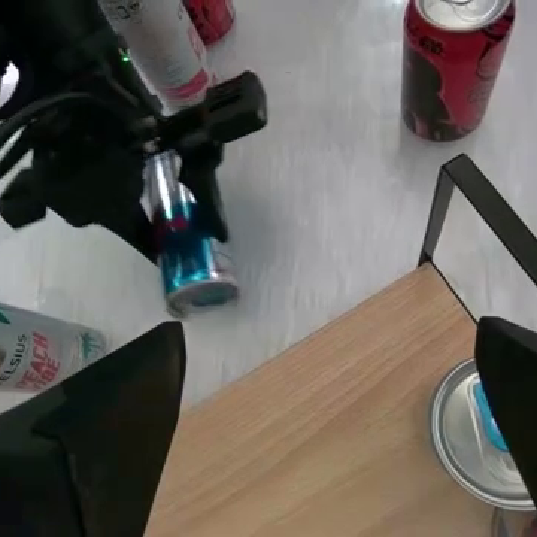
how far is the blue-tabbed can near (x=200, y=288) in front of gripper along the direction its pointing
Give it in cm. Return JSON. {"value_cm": 20.1}
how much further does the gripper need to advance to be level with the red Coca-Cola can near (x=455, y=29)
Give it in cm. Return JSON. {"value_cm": 20.7}
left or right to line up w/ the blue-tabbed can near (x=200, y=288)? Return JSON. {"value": "left"}
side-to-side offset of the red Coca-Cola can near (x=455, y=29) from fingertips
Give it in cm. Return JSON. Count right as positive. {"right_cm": 8.7}
